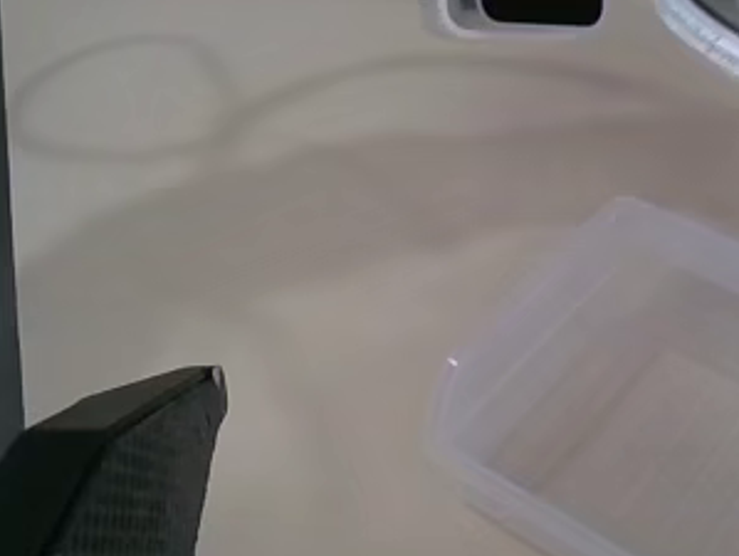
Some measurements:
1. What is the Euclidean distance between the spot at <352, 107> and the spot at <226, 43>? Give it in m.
0.085
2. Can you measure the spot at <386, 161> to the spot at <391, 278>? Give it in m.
0.071
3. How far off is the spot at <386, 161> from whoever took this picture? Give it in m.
0.408
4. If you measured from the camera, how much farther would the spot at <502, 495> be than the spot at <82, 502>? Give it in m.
0.207
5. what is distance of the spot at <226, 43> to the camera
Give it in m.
0.484
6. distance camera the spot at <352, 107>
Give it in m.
0.438
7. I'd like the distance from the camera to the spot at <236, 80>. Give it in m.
0.461
